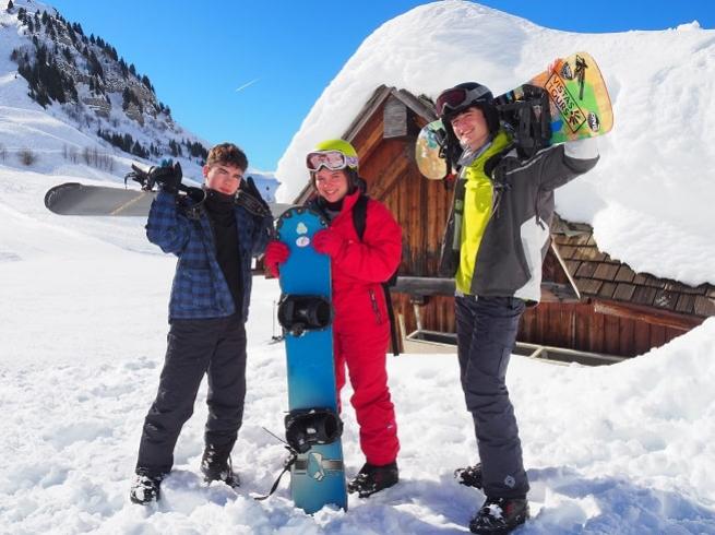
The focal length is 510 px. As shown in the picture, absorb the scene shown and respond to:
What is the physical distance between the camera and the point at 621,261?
5570mm

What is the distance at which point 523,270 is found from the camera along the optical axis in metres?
2.44

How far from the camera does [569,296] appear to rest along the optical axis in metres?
6.58

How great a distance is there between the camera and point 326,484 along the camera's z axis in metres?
2.72

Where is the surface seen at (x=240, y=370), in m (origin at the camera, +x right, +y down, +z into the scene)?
(-0.72, 0.64, 3.11)

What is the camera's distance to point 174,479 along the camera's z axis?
2.93m

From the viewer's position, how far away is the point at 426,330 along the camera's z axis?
838 cm

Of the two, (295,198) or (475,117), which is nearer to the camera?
(475,117)

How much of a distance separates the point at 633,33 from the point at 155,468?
856 centimetres

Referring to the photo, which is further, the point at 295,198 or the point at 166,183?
the point at 295,198

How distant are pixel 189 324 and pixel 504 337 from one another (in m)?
1.72

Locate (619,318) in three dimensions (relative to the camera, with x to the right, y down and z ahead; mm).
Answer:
(3318, 643, 6402)

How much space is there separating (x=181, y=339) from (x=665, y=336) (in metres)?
5.68

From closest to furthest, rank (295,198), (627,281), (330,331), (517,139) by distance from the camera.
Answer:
(517,139)
(330,331)
(627,281)
(295,198)

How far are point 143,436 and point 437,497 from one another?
1.73 meters

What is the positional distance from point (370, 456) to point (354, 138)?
5927mm

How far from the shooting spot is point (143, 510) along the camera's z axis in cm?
265

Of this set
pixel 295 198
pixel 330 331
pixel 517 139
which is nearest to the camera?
pixel 517 139

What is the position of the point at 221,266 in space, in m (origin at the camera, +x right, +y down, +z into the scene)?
(-0.79, 0.00, 2.95)

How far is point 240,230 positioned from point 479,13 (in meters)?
7.67

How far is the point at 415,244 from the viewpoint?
8.20 metres

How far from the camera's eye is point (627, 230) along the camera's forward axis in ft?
17.9
